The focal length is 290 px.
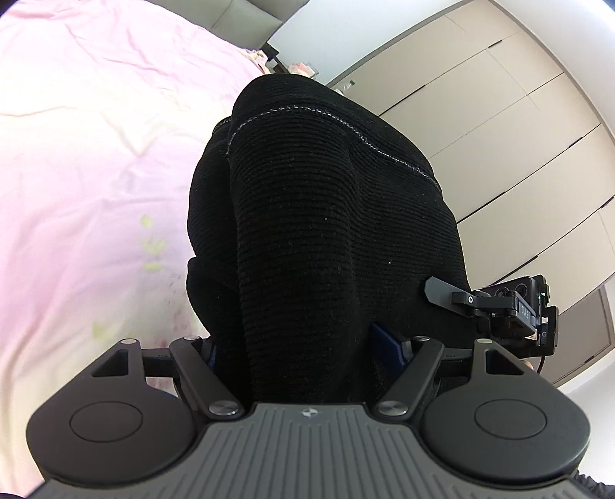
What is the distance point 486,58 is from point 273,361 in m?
2.18

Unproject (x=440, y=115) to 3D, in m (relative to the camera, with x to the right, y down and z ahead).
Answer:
(0.818, -0.906, 1.519)

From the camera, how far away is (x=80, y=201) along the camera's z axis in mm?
245

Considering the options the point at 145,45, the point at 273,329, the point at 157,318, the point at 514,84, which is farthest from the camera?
the point at 514,84

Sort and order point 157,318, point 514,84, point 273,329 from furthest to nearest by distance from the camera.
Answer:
point 514,84, point 157,318, point 273,329

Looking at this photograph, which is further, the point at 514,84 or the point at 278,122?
the point at 514,84

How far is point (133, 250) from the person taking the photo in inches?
10.65

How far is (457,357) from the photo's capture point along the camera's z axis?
3.41 inches

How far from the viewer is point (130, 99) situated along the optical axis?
1.176ft

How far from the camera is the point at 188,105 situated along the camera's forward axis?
46.2cm

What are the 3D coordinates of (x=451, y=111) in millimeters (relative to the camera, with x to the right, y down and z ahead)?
(884, -933, 1486)

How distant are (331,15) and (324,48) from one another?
0.835ft

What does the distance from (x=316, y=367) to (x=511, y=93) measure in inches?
81.12

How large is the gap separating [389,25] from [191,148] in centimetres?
186.9

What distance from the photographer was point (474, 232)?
1532 mm

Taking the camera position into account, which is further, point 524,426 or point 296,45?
point 296,45

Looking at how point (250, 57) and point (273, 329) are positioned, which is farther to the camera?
point (250, 57)

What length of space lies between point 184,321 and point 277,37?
1522mm

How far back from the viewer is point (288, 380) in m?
0.09

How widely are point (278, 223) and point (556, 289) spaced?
1.96 meters

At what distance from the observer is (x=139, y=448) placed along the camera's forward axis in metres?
0.04

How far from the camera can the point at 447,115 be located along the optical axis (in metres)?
1.50

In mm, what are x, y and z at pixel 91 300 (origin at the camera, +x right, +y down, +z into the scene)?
(-206, 39, 212)
